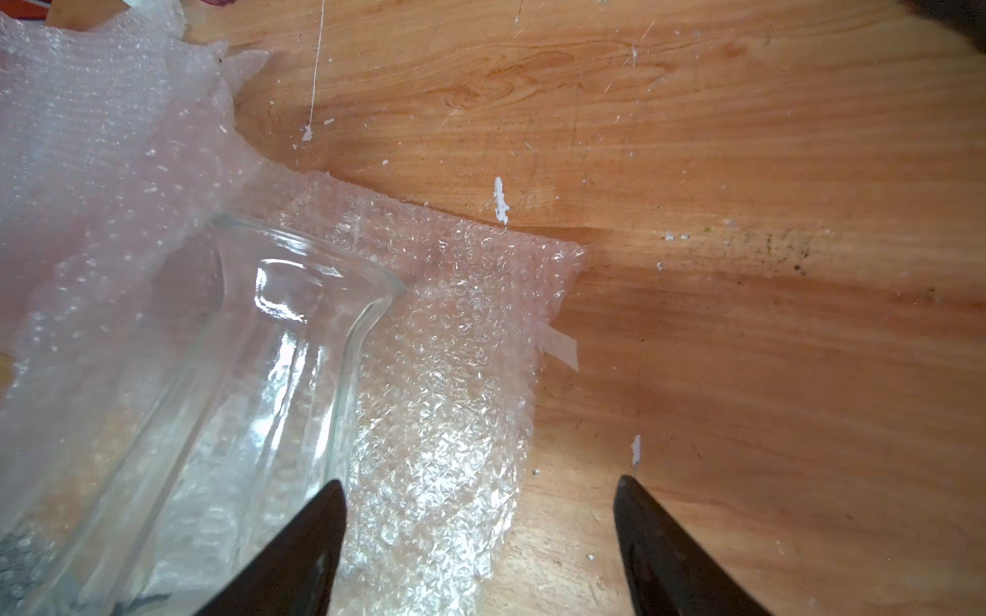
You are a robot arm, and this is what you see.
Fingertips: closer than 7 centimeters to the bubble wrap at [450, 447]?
no
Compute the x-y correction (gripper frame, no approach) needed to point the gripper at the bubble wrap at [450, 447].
left 1.9 centimeters, down 6.2 centimeters
